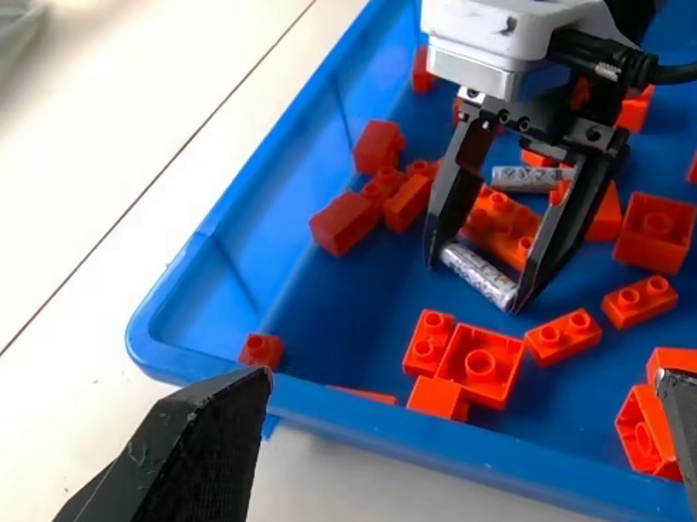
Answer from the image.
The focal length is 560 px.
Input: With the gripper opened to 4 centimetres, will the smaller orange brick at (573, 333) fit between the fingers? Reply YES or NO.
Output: YES
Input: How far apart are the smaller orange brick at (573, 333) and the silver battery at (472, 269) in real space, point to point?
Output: Approx. 5.2 centimetres
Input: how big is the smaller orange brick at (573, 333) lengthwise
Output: Approx. 3.1 centimetres
